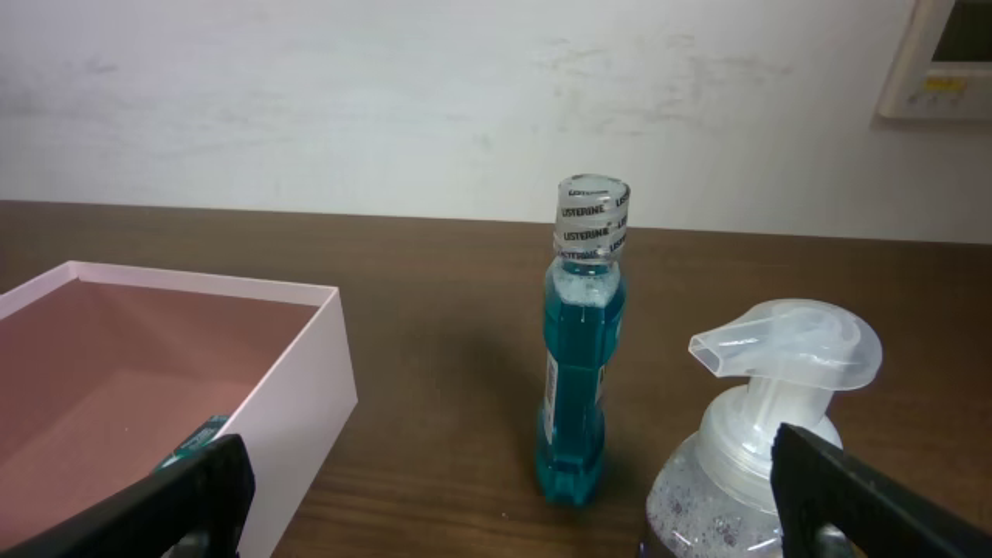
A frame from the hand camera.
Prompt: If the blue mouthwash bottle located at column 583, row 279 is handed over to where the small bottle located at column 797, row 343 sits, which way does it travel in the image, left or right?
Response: Right.

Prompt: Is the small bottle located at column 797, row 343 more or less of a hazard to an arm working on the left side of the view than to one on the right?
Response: Less.

